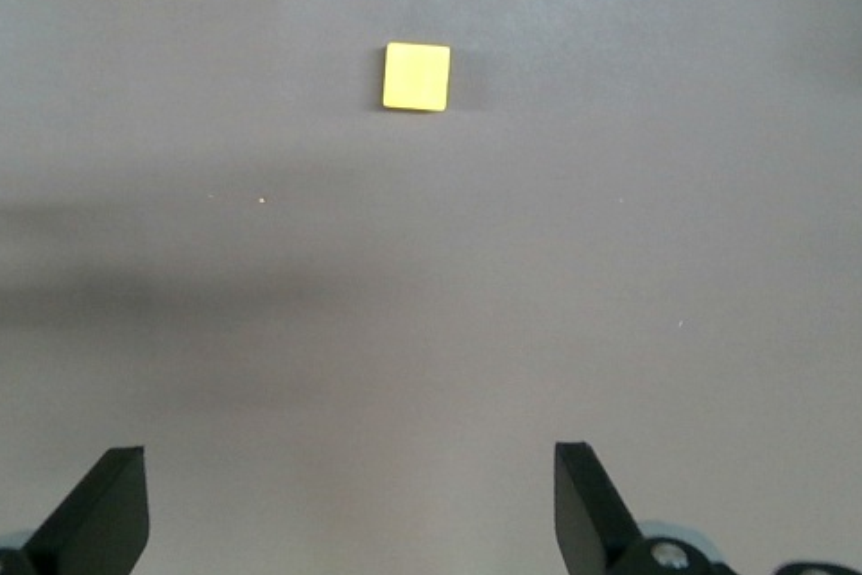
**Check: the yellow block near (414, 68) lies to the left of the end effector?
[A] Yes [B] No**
[B] No

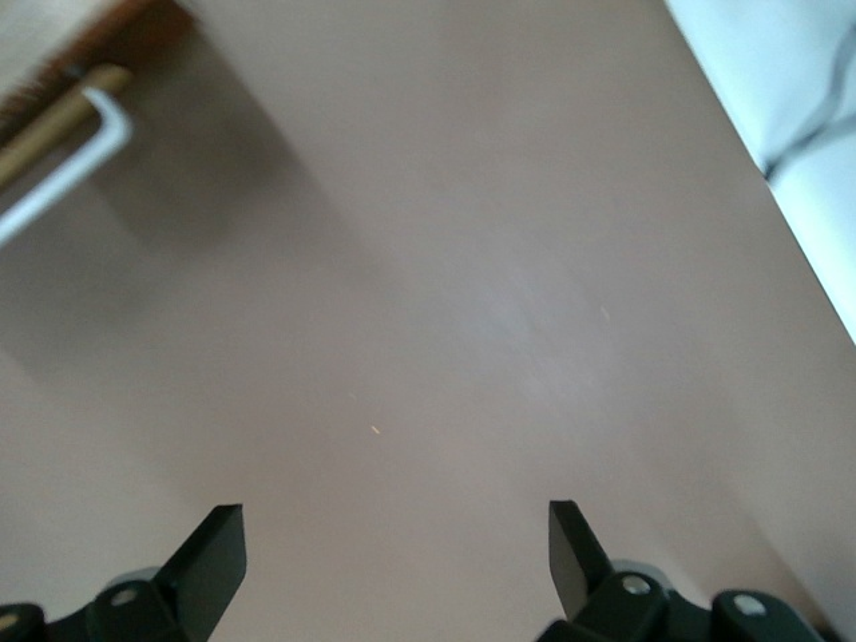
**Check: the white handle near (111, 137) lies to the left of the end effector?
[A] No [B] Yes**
[B] Yes

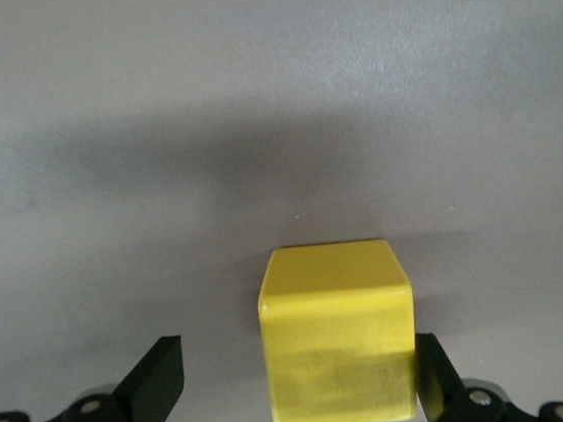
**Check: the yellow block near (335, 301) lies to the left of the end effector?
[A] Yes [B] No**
[B] No

